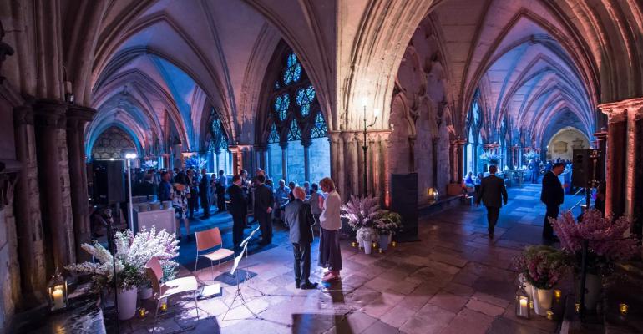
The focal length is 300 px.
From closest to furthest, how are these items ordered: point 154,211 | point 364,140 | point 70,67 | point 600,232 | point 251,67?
point 600,232 < point 70,67 < point 154,211 < point 364,140 < point 251,67

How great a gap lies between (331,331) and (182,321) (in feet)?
5.75

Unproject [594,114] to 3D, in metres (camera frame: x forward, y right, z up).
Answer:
(11.05, 10.11, 1.93)

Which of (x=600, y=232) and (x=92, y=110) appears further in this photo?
(x=92, y=110)

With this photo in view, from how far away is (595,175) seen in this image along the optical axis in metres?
5.08

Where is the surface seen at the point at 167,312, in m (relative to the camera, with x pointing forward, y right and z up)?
(3.67, -1.90, -1.79)

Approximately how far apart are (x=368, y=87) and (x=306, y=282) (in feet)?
16.1

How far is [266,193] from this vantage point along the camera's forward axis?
6.44 metres

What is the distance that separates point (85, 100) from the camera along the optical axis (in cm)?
448

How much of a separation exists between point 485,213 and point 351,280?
6.76m

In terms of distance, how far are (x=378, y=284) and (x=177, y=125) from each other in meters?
15.7

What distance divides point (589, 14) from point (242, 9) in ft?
27.1

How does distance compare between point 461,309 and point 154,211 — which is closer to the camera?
point 461,309

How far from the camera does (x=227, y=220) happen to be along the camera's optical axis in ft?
30.3

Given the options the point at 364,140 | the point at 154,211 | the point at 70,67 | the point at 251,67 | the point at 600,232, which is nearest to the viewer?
the point at 600,232

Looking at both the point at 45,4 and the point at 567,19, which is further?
the point at 567,19

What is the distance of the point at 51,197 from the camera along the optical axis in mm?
3514

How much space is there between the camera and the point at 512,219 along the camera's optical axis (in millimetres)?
8484

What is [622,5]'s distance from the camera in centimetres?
437

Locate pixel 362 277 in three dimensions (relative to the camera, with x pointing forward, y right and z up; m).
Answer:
(4.66, 0.63, -1.73)

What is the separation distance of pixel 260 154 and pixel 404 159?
229 inches

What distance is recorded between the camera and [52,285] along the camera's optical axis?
306 cm

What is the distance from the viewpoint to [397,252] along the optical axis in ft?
19.0
